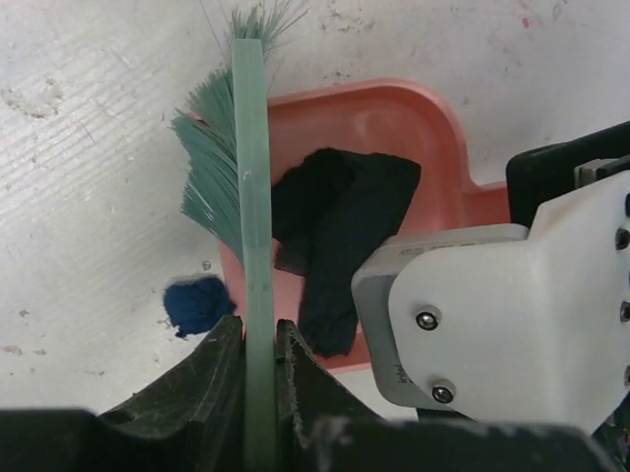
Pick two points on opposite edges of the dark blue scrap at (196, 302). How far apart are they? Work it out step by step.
True span ≈ 3.4 cm
Endpoints: (168, 316), (226, 289)
Apparent span = √((226 − 168)² + (316 − 289)²) = 64 px
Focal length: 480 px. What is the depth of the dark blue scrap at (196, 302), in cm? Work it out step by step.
Distance from the camera = focal length × true span ÷ apparent span = 480 × 3.4 ÷ 64 = 25.5 cm
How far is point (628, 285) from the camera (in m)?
0.121
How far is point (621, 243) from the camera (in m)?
0.120
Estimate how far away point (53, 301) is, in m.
0.243
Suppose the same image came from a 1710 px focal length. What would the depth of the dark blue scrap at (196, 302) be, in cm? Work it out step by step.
Distance from the camera = focal length × true span ÷ apparent span = 1710 × 3.4 ÷ 64 = 90.8 cm
